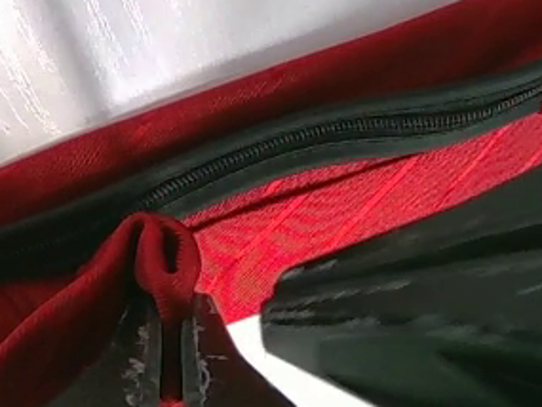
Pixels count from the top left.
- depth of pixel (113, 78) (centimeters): 13.3
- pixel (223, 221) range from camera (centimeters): 15.7
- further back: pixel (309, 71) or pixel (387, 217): pixel (387, 217)
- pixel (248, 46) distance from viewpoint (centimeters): 14.5
